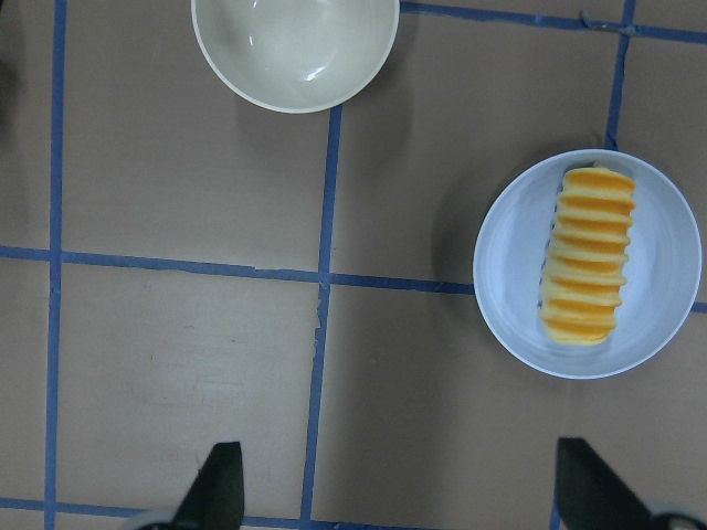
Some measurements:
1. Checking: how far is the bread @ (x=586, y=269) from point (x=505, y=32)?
217 mm.
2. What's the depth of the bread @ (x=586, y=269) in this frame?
425 mm.
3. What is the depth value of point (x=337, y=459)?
487 mm.
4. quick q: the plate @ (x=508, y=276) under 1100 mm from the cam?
Yep.
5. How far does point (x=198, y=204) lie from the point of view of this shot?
457 mm.
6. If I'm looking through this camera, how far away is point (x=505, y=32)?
446 mm.
